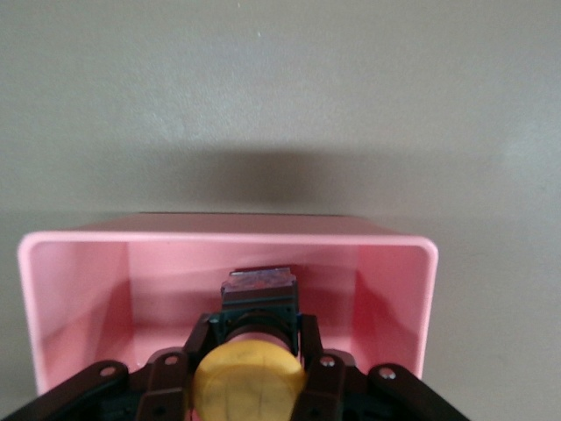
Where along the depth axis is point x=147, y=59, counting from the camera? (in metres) ~0.167 m
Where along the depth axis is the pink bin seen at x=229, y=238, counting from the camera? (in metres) ~0.117 m
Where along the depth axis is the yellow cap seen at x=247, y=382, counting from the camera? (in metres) ~0.111 m
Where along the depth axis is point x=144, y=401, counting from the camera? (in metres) ~0.091 m
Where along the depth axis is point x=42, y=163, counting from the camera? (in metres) ~0.172 m
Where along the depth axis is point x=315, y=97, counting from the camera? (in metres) ~0.176 m
